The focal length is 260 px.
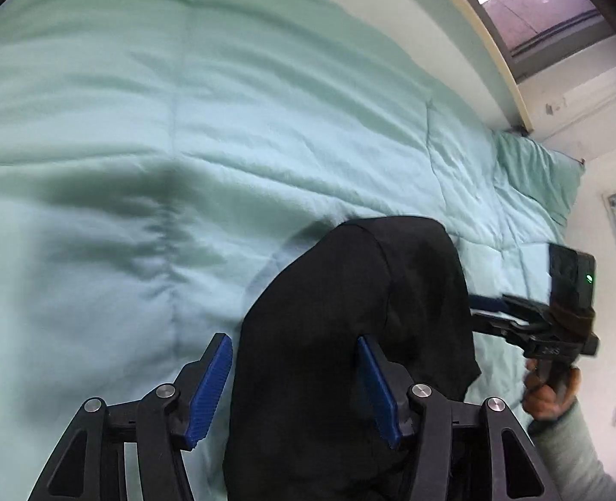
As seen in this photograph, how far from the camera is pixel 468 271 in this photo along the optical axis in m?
0.350

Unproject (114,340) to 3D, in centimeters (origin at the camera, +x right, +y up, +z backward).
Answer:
(-9.0, -4.0, -9.4)

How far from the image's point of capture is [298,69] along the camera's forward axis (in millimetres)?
198

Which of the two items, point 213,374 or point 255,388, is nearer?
point 213,374

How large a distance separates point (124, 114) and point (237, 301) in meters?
0.127

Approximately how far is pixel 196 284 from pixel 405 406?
0.360ft

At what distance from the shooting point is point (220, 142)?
0.143 meters

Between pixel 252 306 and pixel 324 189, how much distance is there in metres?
0.102

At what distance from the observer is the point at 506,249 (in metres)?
0.529

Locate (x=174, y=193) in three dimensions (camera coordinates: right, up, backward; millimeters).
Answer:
(-69, 31, -124)

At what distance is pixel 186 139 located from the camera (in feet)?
0.430

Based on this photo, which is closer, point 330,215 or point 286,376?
point 286,376

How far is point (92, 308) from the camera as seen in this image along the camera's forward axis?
91 mm

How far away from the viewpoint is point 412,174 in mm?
295

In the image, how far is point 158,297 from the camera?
0.114 metres

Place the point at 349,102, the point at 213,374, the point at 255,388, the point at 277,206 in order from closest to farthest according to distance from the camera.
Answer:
the point at 213,374 → the point at 255,388 → the point at 277,206 → the point at 349,102

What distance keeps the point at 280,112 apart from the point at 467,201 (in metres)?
0.372

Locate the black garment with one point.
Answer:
(344, 344)
